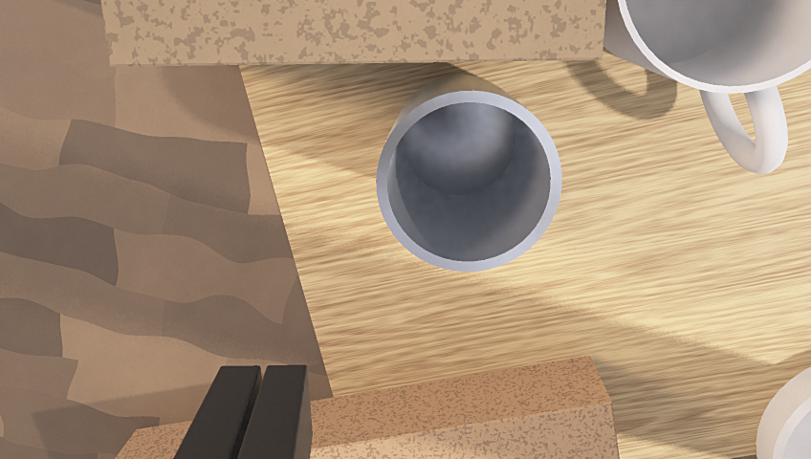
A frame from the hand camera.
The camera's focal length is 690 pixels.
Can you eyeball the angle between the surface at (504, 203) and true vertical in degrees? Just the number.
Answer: 1
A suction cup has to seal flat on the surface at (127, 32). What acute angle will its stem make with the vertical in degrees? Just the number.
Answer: 0
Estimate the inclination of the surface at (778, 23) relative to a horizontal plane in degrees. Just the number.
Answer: 87
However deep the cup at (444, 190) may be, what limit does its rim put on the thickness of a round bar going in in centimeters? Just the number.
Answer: 5.3
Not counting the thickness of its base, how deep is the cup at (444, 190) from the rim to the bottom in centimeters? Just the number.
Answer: 8.7
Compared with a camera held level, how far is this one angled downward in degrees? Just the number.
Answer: 73
